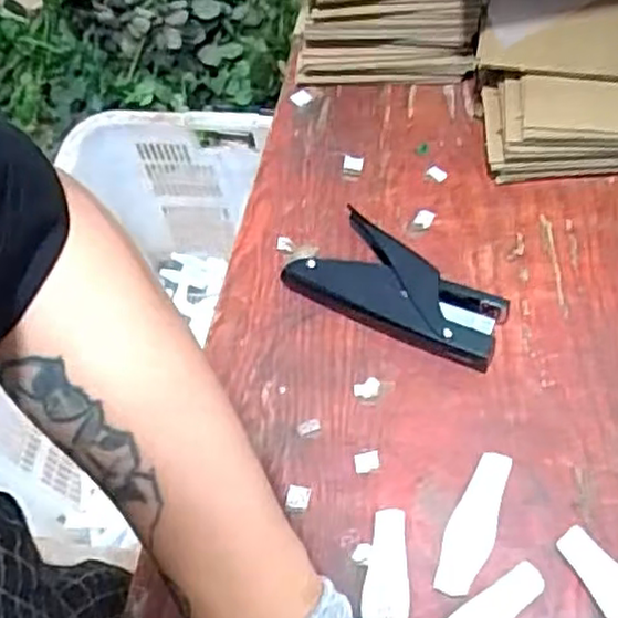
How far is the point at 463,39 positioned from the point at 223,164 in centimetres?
82.1

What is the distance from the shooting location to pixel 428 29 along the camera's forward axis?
62.6 cm

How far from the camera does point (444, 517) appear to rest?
0.47 m

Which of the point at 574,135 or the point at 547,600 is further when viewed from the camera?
the point at 574,135

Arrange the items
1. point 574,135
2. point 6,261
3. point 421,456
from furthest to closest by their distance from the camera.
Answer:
point 574,135
point 421,456
point 6,261

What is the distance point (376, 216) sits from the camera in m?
0.60

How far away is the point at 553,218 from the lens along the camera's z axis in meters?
0.57

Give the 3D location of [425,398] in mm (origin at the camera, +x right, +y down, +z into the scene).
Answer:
(77, 59, 516)

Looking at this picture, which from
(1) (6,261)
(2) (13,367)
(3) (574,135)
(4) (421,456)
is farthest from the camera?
(3) (574,135)

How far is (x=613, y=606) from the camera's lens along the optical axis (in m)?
0.43

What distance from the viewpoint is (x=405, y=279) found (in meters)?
0.54

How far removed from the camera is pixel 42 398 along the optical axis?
1.034 feet

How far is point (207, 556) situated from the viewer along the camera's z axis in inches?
12.27

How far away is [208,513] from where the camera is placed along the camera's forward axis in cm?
31.4

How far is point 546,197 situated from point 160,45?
1.35 m

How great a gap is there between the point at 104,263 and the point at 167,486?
0.299ft

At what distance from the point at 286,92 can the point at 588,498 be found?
0.41 m

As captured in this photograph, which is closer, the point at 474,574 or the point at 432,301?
the point at 474,574

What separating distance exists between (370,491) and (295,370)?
0.10m

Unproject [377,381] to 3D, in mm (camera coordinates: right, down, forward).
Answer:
(47, 49, 526)

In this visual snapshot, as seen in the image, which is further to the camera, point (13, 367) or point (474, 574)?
point (474, 574)

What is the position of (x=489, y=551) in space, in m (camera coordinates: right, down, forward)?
(0.106, 0.142, 0.456)

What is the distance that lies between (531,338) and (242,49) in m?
1.42
